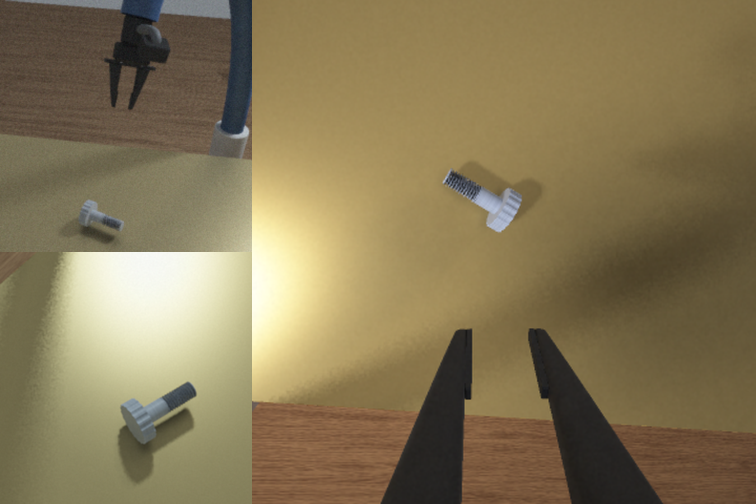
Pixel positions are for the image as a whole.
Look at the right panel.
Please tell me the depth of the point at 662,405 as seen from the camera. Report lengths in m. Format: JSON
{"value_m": 0.473}
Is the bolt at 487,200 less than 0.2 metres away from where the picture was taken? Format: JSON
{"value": false}
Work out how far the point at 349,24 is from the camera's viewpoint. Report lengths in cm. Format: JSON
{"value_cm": 27.8}
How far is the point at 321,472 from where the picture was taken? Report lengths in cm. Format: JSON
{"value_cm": 123.3}
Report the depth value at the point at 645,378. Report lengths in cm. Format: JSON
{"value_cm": 45.6}
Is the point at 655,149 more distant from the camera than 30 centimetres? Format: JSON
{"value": true}
